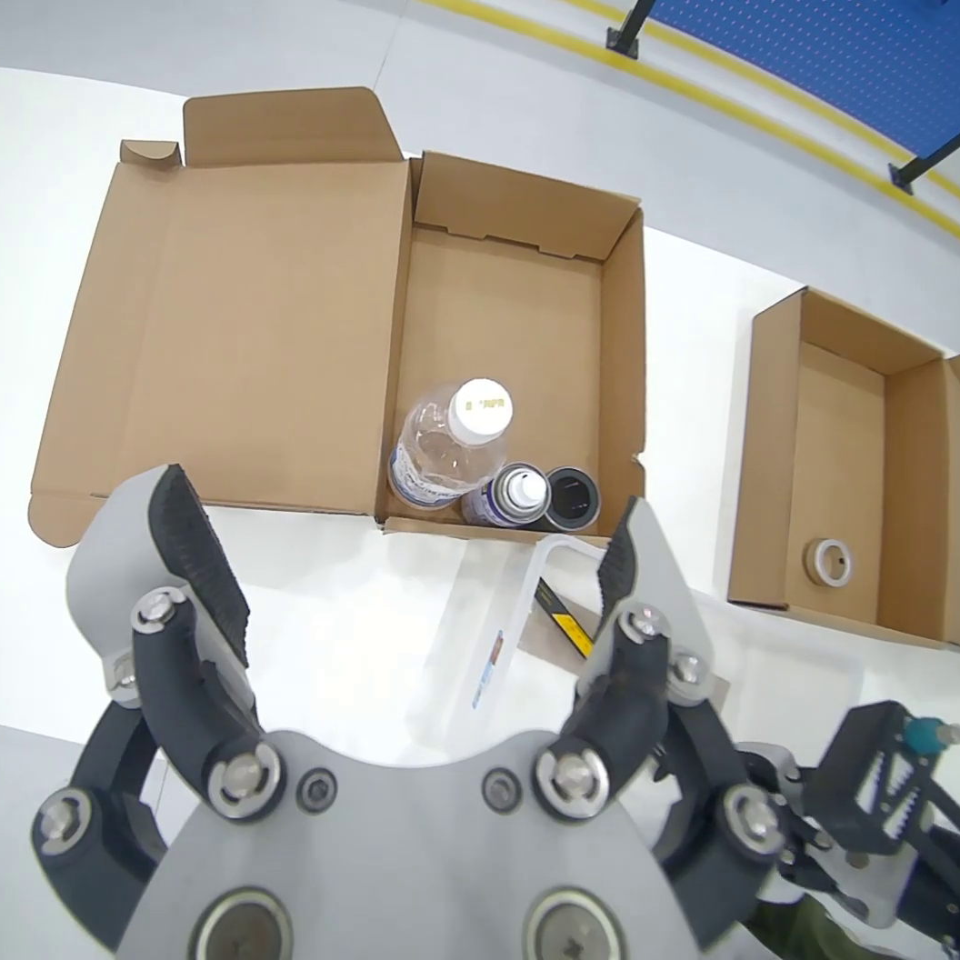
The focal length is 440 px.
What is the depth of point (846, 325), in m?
0.440
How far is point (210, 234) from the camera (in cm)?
36.9
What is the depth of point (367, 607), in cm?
37.2
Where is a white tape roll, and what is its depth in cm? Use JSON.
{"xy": [831, 562], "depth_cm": 44.4}
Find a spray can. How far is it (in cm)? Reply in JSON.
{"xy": [515, 494], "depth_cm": 29.4}
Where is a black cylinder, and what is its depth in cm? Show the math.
Position in the image: (575, 497)
Endpoints: (565, 532), (578, 469)
Span in pixels = sqrt((578 - 565)^2 + (532 - 469)^2) = 64 px
True span: about 5.0 cm
Distance = focal length * true span / span in pixels = 440 * 5.0 / 64 = 34.4 cm
